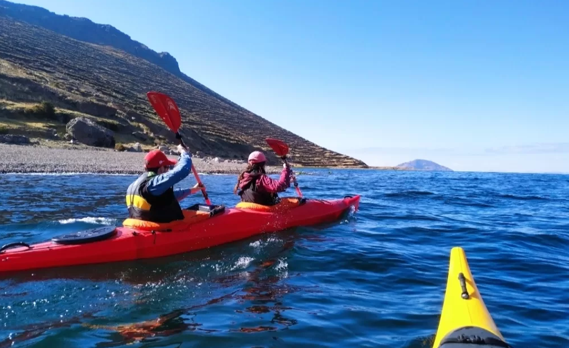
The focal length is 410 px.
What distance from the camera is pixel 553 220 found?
10453mm

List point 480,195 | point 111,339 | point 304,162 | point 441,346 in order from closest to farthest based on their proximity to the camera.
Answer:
point 441,346 → point 111,339 → point 480,195 → point 304,162

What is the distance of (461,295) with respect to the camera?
3.20 m

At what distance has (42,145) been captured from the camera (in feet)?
73.5

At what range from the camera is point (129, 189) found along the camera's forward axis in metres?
5.92

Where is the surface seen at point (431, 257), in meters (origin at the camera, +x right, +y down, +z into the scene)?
(2.30, 1.31, 6.45)

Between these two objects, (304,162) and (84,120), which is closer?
(84,120)

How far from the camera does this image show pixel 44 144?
22579mm

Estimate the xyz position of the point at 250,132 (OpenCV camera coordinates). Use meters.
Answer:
(-5.51, -6.75, 66.86)

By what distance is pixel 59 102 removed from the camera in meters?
35.4

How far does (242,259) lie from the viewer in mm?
6081

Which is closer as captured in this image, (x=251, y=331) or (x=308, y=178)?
(x=251, y=331)

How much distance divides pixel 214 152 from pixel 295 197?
125 ft

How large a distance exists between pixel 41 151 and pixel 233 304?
19334mm

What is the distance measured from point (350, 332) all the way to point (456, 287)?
0.99m

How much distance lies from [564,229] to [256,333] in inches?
336

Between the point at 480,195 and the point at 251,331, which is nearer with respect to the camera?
the point at 251,331

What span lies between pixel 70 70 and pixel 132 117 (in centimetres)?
1858

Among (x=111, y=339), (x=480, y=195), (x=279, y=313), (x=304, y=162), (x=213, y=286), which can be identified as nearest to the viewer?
(x=111, y=339)

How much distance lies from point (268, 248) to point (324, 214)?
8.97 feet

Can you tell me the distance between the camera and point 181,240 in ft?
20.3

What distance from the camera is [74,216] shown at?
8.28 meters

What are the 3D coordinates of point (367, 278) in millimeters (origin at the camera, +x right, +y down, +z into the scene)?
(1074, 1356, 5328)
